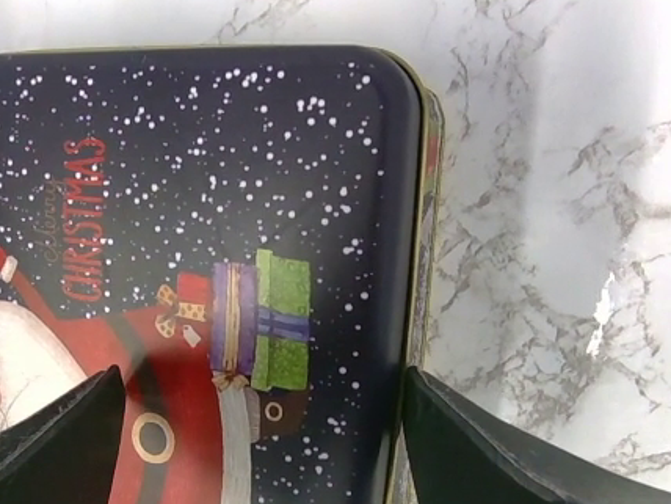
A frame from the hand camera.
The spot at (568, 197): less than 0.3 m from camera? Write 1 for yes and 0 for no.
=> 1
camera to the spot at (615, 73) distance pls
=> about 170 mm
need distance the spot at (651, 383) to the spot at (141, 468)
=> about 140 mm
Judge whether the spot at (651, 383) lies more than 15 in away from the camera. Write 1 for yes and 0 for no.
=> 0
